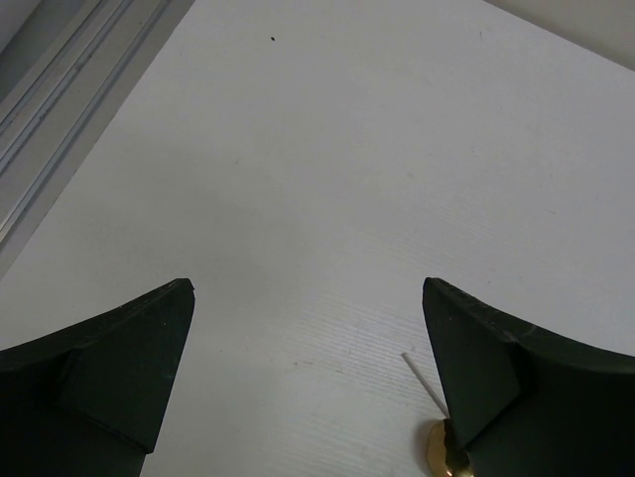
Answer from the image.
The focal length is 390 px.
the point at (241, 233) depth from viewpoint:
11.6 in
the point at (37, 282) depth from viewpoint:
9.8 in
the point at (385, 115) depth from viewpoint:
14.7 in
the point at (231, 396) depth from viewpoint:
10.0 in
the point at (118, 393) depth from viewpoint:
3.8 in
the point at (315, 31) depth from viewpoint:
15.4 in
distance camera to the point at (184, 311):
5.6 in
